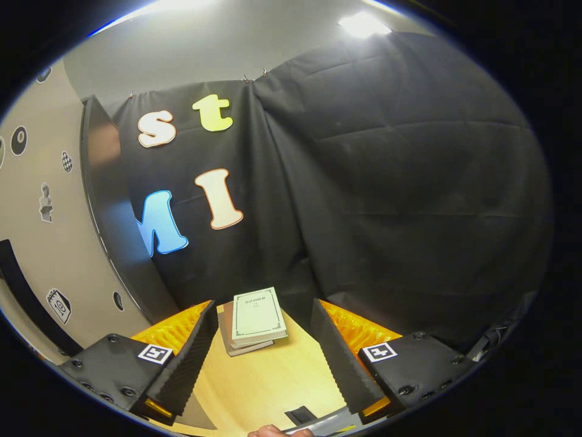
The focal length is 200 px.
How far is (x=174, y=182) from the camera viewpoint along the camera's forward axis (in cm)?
74.6

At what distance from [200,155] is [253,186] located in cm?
32.3

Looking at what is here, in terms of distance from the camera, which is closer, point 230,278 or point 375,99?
point 375,99

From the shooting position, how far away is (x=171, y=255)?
725 millimetres

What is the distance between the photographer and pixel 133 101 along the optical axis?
21.75 inches

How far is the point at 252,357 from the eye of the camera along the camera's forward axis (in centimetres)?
47.7

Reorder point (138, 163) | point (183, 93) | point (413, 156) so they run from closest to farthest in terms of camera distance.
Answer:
point (413, 156), point (138, 163), point (183, 93)

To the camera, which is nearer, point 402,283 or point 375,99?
point 375,99

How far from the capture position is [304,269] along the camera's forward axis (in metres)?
1.00

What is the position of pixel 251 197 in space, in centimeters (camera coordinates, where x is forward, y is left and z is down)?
(96.6, 20.0, -12.2)

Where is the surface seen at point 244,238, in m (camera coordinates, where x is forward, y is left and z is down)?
(0.944, 0.233, 0.112)

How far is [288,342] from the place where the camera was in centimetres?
53.4

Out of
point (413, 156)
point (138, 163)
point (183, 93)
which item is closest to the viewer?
point (413, 156)

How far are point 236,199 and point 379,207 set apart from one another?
0.65 meters

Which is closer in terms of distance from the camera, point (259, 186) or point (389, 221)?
point (389, 221)

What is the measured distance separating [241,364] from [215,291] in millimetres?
484

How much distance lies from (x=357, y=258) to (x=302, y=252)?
0.31m

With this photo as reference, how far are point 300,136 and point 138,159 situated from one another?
74.8 centimetres

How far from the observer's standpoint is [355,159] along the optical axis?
0.68 meters

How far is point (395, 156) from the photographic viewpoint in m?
0.57

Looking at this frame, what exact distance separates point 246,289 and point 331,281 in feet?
1.47

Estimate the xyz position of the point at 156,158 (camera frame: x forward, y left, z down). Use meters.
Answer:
(0.682, 0.591, -0.316)

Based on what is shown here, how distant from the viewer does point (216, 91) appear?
0.84 meters
